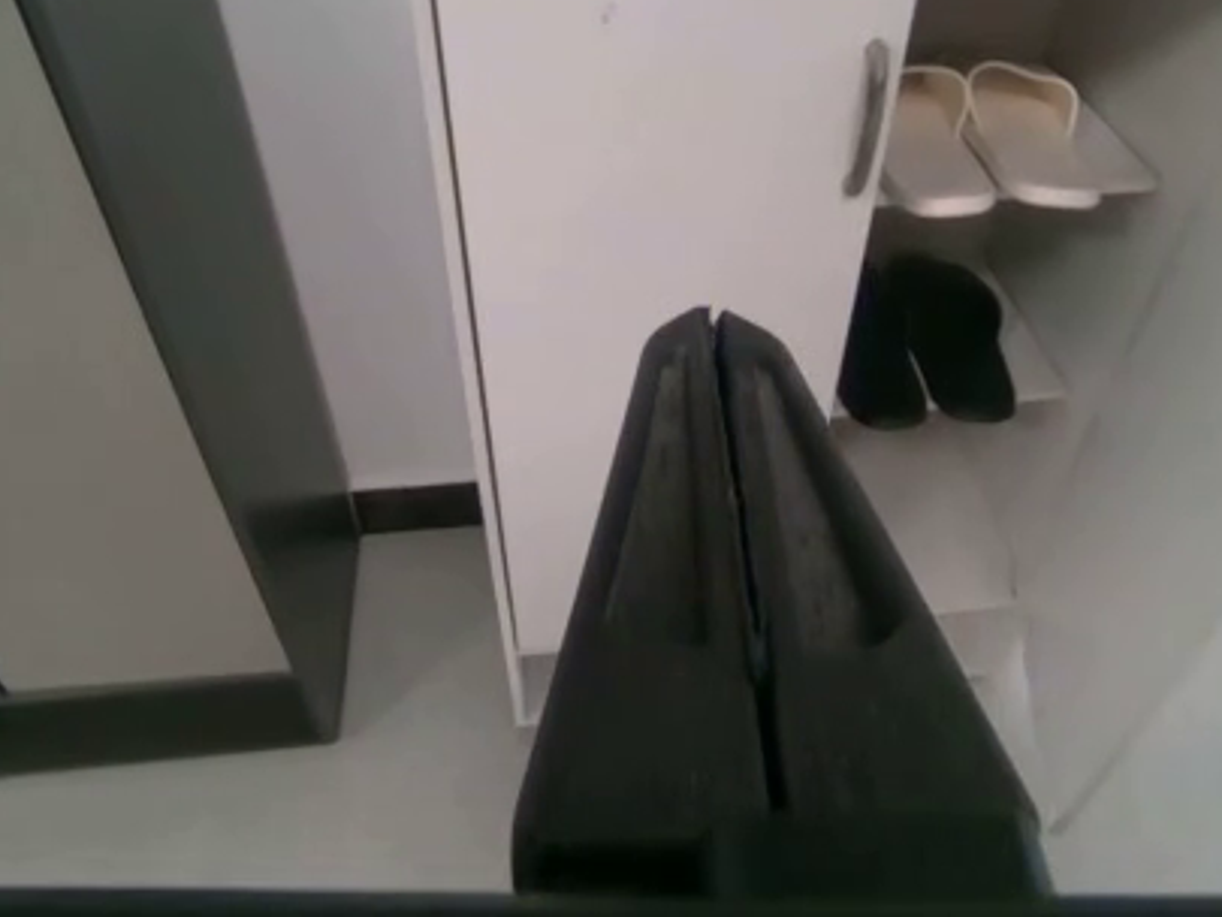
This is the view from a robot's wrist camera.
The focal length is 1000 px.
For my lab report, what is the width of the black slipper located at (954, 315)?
8.7 centimeters.
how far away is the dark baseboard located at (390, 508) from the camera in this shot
117.2 centimeters.
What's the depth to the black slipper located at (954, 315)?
89.1 centimeters.
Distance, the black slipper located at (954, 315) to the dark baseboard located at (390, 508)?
67.1 centimeters.
